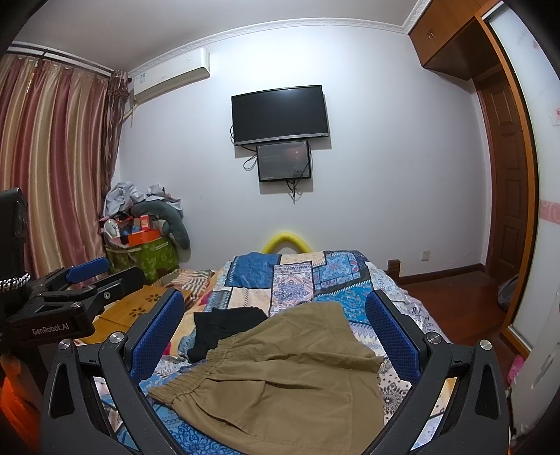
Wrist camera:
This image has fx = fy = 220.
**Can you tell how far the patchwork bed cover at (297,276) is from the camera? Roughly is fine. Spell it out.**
Ninety centimetres.

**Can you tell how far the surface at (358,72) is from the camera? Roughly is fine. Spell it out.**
One hundred thirty-five centimetres.

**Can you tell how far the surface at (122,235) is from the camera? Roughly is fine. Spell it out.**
One hundred fifty-four centimetres.

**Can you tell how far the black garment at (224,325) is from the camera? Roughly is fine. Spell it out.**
Sixty-six centimetres.

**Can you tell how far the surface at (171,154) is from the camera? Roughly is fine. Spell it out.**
One hundred seventy-three centimetres.

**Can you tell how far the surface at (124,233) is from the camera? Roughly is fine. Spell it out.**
One hundred fifty-five centimetres.

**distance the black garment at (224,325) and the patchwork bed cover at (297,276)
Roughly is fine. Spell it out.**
Thirty-eight centimetres.

